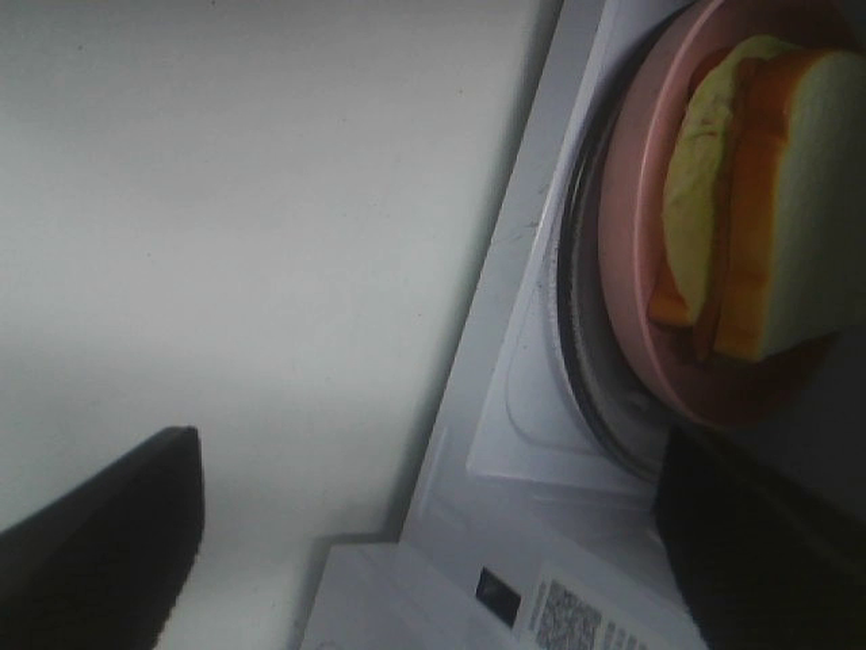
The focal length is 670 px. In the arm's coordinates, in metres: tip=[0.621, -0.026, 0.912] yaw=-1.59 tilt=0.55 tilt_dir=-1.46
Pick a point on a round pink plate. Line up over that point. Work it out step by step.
Round pink plate: pixel (717, 393)
Spot straight below the gripper: (194, 270)
Error right in the picture ≈ 0.224 m
Error up in the picture ≈ -0.073 m
Picture right, in the arm's axes = (cos(yaw), sin(yaw)) = (cos(-1.59), sin(-1.59)) = (-0.019, -1.000)
Picture up, in the arm's axes = (-sin(yaw), cos(yaw)) = (1.000, -0.019)
Move = error right · picture right + error up · picture up = 0.224 · (-0.019, -1.000) + (-0.073) · (1.000, -0.019) = (-0.077, -0.223) m
New position = tip + move = (0.621, -0.026) + (-0.077, -0.223) = (0.544, -0.249) m
Distance to move = √((-0.077)² + (-0.223)²) = 0.236 m
Lined up before moving (within 0.02 m)? 0.236 ≥ 0.02, so no
